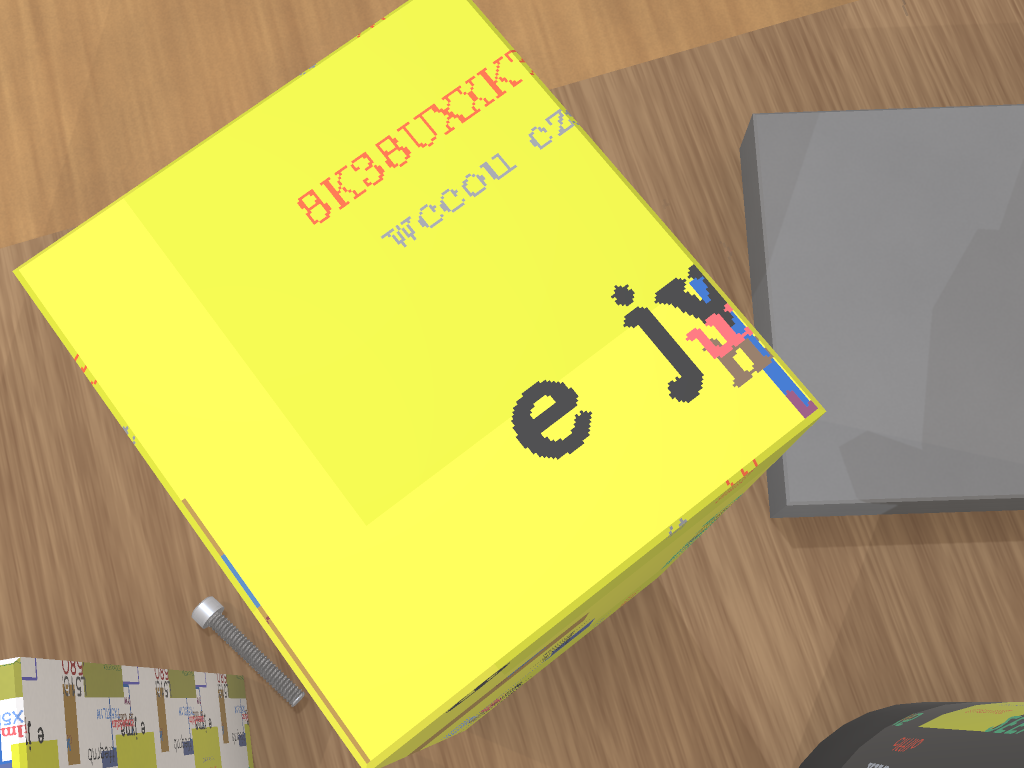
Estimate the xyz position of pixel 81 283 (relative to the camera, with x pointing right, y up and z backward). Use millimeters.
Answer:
(-52, 12, -146)

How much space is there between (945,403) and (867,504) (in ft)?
0.111

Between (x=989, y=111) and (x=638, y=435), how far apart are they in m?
0.247

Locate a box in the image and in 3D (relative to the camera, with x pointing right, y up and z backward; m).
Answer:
(419, 372), at (-0.011, 0.001, -0.143)

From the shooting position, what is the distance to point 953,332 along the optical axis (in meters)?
0.325

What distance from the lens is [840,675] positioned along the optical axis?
32.7 centimetres

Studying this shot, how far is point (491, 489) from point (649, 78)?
259mm

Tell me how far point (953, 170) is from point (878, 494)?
9.4cm

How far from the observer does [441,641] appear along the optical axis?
0.135 m

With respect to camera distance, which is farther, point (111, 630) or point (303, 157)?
point (111, 630)

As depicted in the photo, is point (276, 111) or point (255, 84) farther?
point (255, 84)

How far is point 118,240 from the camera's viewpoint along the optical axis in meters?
0.148

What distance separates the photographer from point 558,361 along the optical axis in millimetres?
143

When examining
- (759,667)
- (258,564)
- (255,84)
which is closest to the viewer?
(258,564)

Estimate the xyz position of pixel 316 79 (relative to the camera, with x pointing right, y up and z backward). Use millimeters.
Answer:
(-24, 38, -153)

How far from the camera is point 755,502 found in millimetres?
339

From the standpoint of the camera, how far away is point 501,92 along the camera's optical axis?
15.2 centimetres

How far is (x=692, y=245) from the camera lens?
358 millimetres
